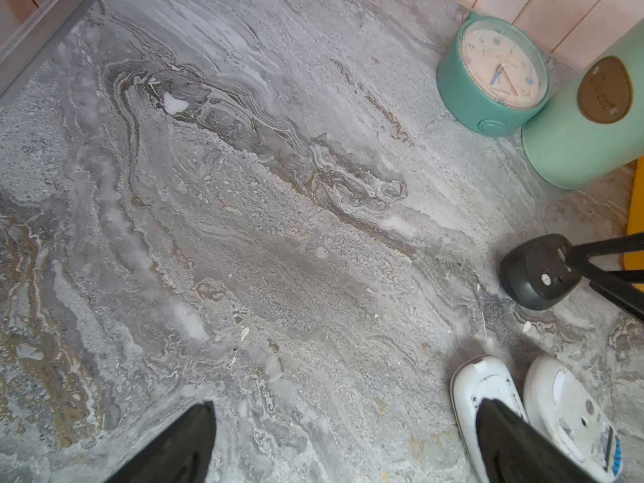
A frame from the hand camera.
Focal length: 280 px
[request] Teleop here, how wide is the green clock so I can set the jaws?
[reply] about 0.114m
[request] What is the depth value of the green clock?
[reply] about 0.298m
